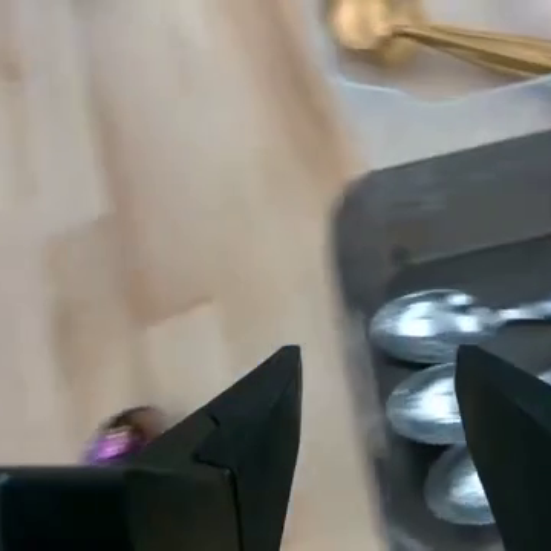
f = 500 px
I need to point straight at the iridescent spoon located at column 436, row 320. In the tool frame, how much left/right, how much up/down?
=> Right by 35 mm, then down by 44 mm
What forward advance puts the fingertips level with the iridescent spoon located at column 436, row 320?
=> 113 mm
